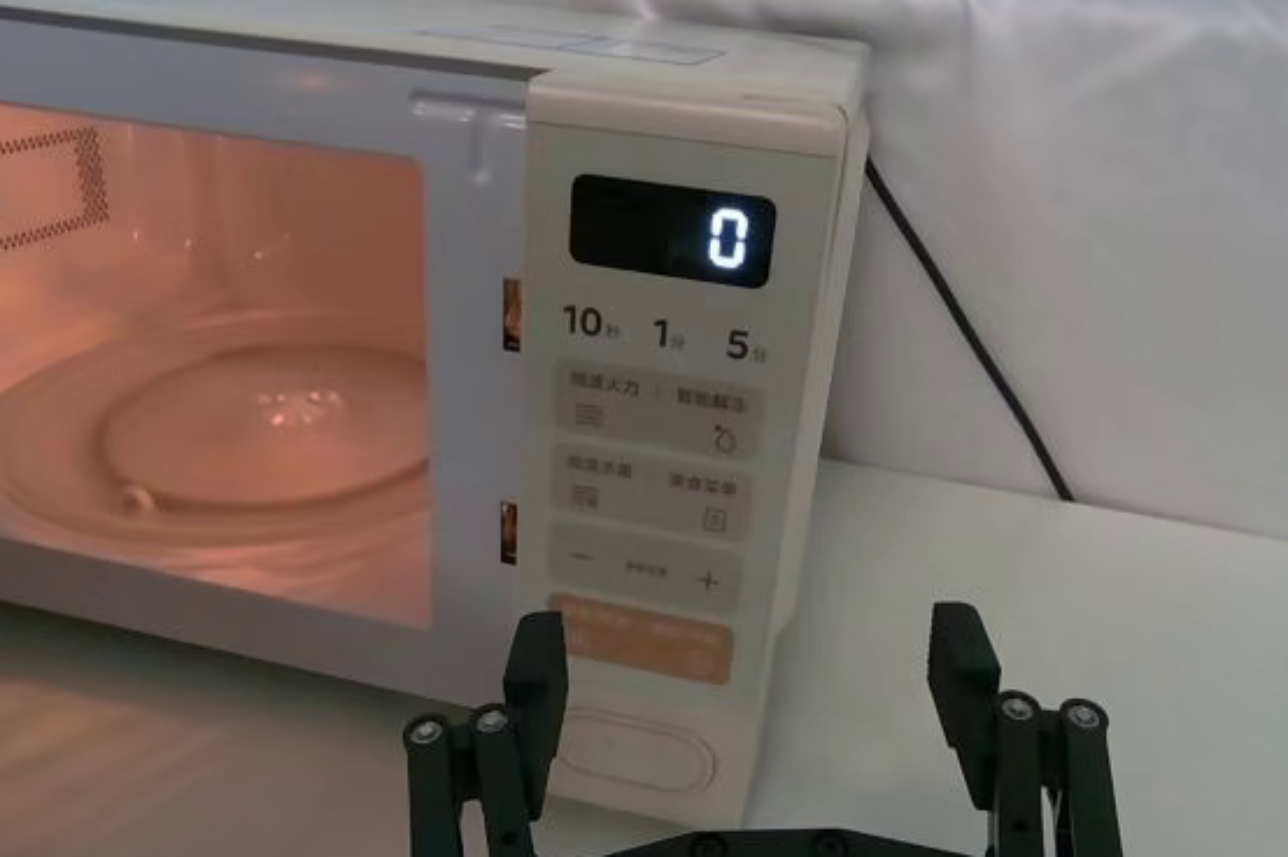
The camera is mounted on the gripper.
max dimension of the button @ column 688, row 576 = 0.06 m.
